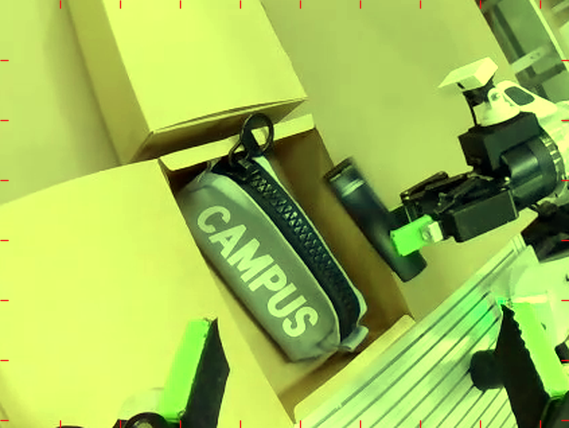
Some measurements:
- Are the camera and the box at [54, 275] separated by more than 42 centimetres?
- No.
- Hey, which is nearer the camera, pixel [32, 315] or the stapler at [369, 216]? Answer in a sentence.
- Pixel [32, 315] is nearer.
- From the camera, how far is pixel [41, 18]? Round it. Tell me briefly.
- 44 centimetres.
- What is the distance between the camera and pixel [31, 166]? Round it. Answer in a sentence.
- It's about 40 centimetres away.
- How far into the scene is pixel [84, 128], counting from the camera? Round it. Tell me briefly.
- 44 centimetres or so.
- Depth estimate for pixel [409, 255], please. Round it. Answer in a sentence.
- That's 43 centimetres.
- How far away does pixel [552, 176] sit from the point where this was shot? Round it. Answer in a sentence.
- I'd estimate 40 centimetres.
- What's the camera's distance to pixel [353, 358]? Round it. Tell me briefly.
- Close to 44 centimetres.
